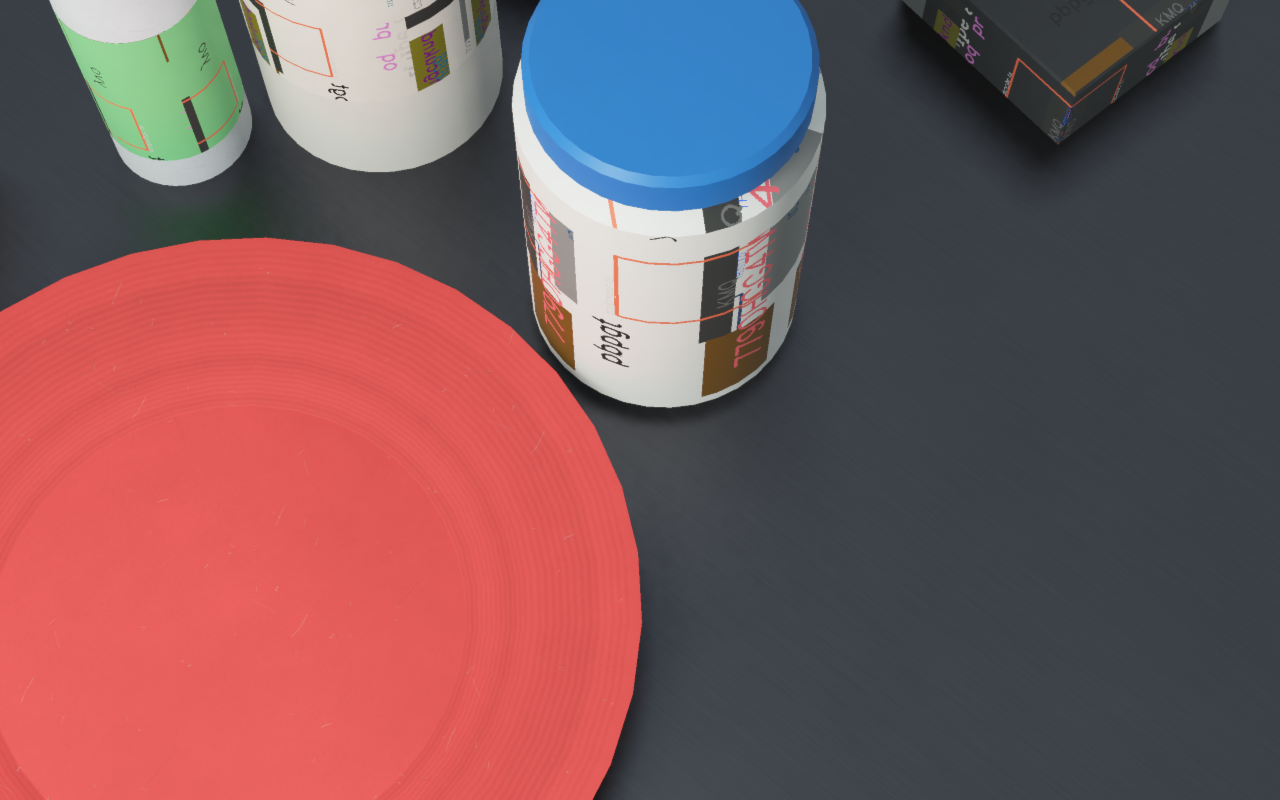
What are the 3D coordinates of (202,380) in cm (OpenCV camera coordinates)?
(-12.9, -0.6, 57.6)

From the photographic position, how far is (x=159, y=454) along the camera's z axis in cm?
57.0

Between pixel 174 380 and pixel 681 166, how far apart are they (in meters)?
0.190

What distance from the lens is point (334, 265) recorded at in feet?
1.910

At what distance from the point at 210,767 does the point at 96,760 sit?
3.1 centimetres

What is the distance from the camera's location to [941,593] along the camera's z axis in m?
0.557

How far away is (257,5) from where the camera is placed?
21.71 inches

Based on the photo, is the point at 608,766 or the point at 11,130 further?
the point at 11,130

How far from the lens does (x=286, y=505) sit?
563mm

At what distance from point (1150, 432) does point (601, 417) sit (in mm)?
163

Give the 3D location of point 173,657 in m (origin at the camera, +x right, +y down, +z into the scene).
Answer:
(-0.130, 0.072, 0.544)

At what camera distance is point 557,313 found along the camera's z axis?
21.66 inches

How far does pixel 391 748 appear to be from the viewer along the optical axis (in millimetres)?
533

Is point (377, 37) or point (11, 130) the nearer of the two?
point (377, 37)

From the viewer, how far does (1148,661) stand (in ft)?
1.799

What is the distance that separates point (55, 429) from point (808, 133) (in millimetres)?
239

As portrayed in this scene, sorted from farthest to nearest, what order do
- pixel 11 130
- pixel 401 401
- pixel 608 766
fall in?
1. pixel 11 130
2. pixel 401 401
3. pixel 608 766
